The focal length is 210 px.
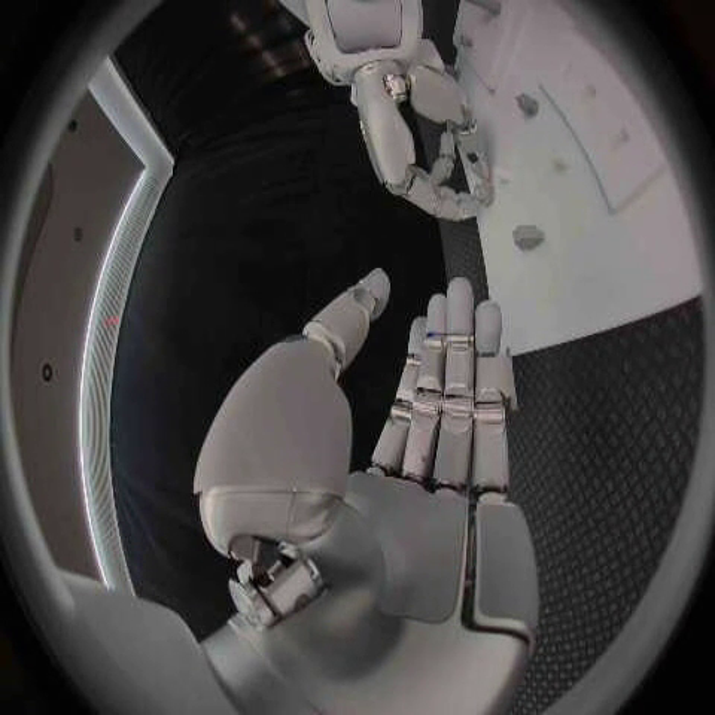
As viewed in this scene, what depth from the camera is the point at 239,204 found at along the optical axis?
2.824 ft

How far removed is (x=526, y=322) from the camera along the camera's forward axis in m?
0.160

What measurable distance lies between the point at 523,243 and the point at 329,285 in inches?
24.89

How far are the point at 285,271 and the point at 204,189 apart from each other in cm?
93.1

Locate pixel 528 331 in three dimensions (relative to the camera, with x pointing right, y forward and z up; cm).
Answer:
(16.7, 15.9, 2.1)

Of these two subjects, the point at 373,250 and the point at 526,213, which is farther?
the point at 373,250

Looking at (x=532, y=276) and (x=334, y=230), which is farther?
(x=334, y=230)

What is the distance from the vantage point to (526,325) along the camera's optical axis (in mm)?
160

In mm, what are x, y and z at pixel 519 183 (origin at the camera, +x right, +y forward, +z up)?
(156, 132, 137)

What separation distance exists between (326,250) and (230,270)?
454mm

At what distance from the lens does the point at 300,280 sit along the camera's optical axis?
2.365 ft

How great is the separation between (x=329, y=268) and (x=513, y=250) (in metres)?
0.631

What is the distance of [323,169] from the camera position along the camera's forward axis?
2.615 ft

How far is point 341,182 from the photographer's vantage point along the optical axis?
76.9 cm

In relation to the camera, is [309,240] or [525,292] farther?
[309,240]

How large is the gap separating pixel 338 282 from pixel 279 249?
313 millimetres

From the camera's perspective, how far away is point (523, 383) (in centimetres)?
16.8

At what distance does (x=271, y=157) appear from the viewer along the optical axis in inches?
35.71

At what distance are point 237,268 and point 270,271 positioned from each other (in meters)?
0.178

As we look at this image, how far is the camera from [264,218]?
0.823 meters

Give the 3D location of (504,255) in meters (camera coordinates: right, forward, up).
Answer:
(0.164, 0.185, 0.093)
